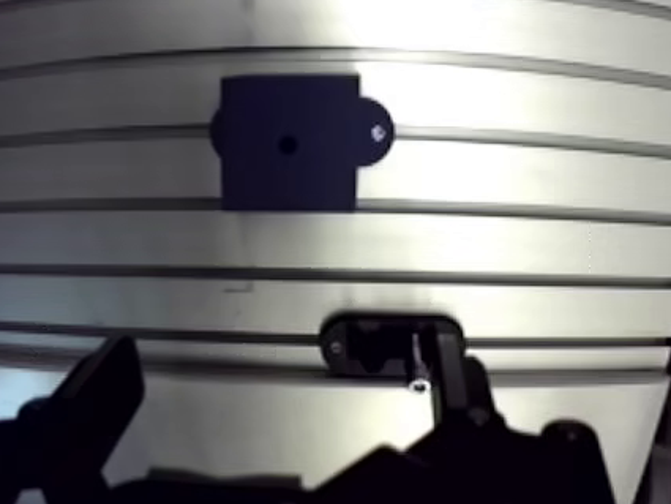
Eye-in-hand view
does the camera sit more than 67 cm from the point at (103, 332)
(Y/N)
N
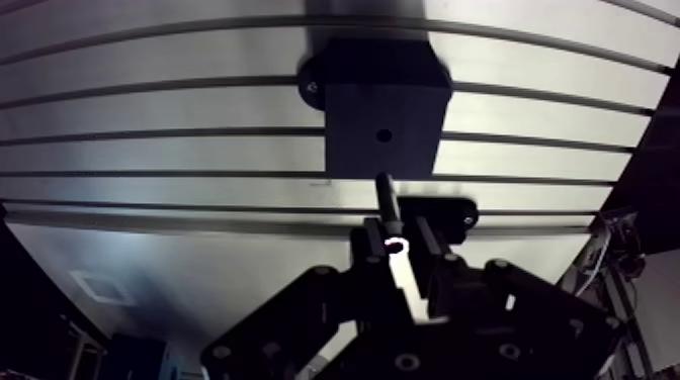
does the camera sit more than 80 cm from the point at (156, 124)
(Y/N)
N
